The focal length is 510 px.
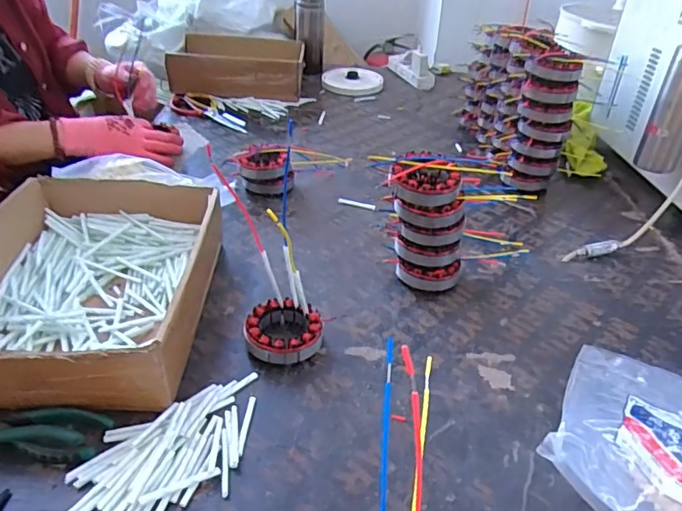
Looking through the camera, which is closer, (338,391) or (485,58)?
(338,391)

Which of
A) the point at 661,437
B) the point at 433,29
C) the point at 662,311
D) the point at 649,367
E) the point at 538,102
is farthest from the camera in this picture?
the point at 433,29

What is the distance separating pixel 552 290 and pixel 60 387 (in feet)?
1.932

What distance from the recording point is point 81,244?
0.675m

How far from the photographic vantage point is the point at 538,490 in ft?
1.464

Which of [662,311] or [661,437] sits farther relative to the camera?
[662,311]

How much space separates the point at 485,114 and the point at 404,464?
773 millimetres

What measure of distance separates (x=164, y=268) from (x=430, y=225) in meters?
0.343

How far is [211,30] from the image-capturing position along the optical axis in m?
1.371

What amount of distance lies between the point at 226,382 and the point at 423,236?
297 millimetres

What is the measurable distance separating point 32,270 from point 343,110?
78.4 centimetres

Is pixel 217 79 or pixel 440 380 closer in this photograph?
pixel 440 380

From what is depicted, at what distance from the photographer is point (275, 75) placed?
1.156 metres

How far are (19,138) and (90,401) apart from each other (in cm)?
51.9

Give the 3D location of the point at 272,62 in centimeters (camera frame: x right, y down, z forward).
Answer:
(-14.8, -41.7, 114.4)

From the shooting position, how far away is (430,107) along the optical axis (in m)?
1.266

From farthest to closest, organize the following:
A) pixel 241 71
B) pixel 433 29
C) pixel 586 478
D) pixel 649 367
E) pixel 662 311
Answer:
1. pixel 433 29
2. pixel 241 71
3. pixel 662 311
4. pixel 649 367
5. pixel 586 478

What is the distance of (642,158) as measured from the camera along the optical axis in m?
0.792

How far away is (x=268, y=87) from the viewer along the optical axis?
46.26 inches

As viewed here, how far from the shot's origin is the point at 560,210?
34.70 inches

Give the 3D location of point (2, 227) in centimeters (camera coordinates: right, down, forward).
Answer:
(-38.9, -3.1, 60.7)

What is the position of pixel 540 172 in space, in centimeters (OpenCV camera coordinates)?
(35.1, -14.3, 89.4)

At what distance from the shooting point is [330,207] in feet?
2.806
